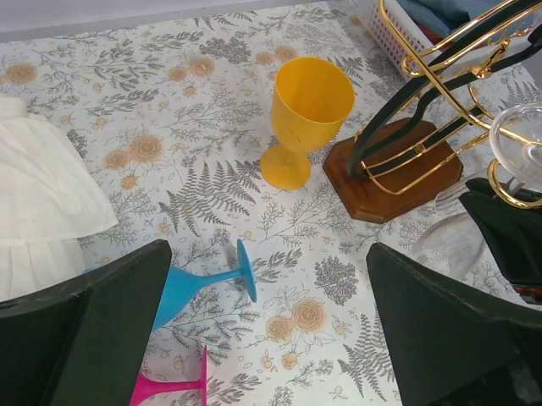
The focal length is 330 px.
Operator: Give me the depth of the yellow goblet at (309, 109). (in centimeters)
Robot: 39.2
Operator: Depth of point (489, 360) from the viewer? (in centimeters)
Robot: 6.6
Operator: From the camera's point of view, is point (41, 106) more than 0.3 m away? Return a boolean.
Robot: True
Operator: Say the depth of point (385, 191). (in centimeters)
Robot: 46.0
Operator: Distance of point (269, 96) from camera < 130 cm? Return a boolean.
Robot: True
